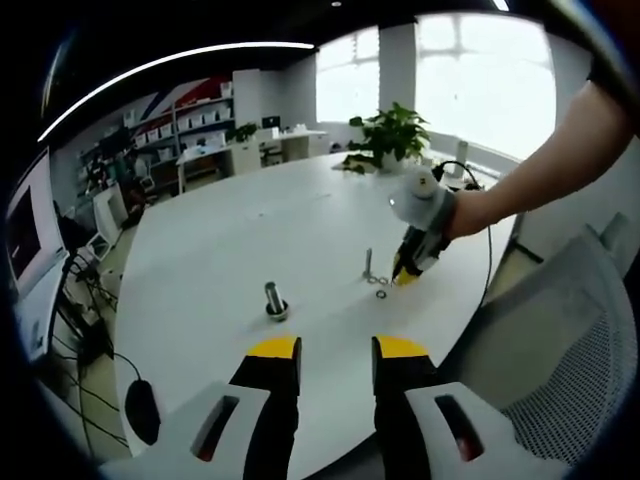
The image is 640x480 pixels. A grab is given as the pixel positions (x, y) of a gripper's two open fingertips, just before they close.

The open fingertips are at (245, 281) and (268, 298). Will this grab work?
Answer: No

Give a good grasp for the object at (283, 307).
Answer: [[255, 308], [292, 292]]

